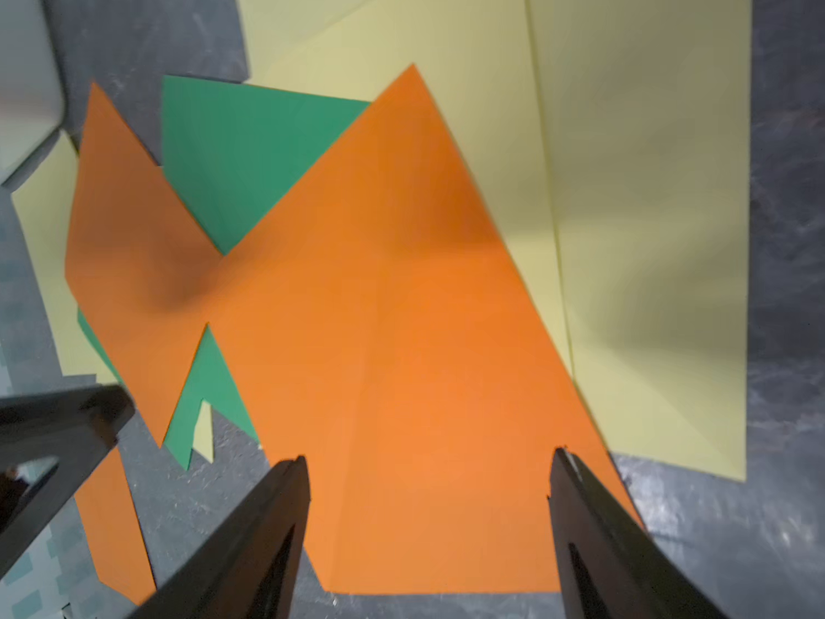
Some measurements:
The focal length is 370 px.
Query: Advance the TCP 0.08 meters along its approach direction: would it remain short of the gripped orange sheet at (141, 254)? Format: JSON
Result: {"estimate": true}
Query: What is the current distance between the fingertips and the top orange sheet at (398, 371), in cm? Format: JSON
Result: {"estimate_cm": 7.3}
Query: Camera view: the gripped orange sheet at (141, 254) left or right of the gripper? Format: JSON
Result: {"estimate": "left"}
